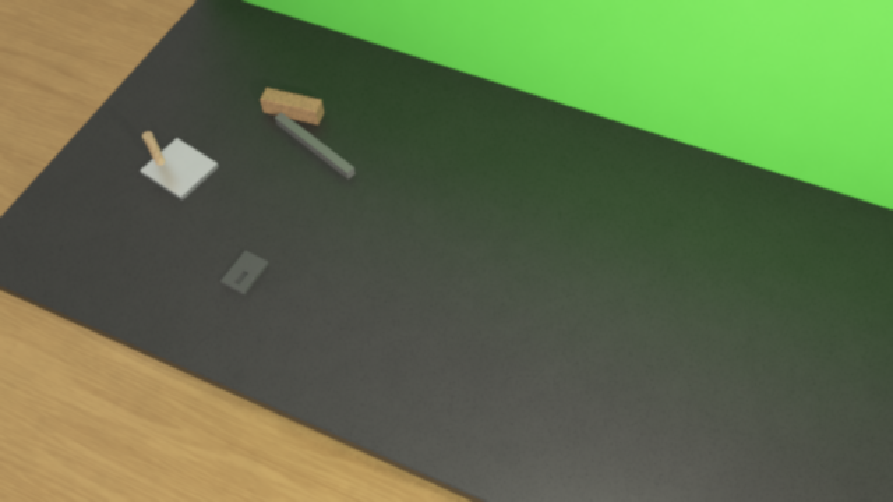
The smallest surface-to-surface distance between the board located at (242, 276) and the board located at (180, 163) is 15 centimetres.
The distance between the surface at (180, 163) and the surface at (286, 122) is 18 centimetres.
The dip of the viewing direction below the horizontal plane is 58 degrees.
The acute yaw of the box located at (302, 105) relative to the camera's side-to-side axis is 16 degrees.
